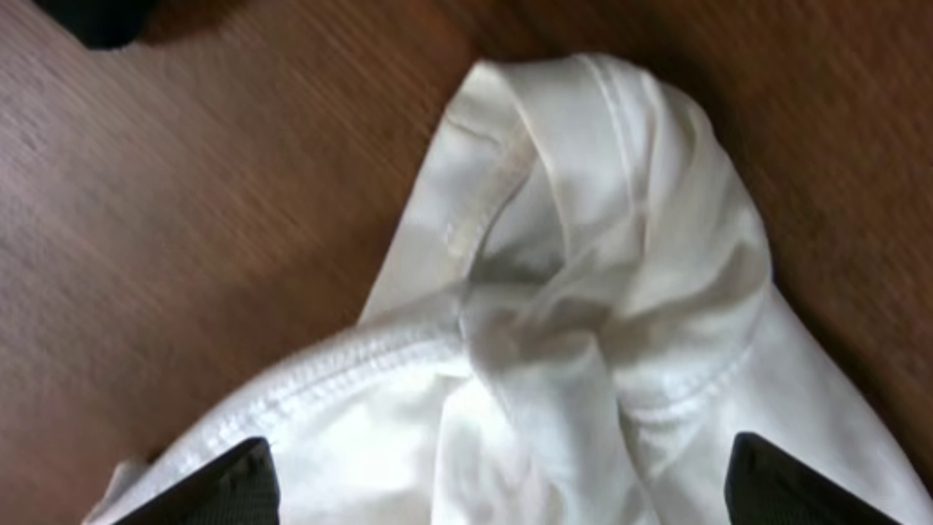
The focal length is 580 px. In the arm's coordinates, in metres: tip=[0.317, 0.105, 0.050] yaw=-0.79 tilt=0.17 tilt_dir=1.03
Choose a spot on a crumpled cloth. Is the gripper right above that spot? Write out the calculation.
Crumpled cloth: pixel (595, 296)
Going straight down, the gripper lands at: (510, 358)
Gap right in the image ≈ 0.020 m
Gap up in the image ≈ 0.010 m
Image right, in the arm's axes = (cos(yaw), sin(yaw)) = (cos(-0.79), sin(-0.79)) = (0.704, -0.710)
Image up, in the arm's axes = (-sin(yaw), cos(yaw)) = (0.710, 0.704)
Move = gap right · image right + gap up · image up = 0.020 · (0.704, -0.710) + 0.010 · (0.710, 0.704) = (0.021, -0.007) m
Goal = tip + move = (0.317, 0.105) + (0.021, -0.007) = (0.338, 0.098) m
Length of the move = √(0.021² + (-0.007)²) = 0.022 m
Lined up (within 0.02 m)? 0.022 ≥ 0.02, so no
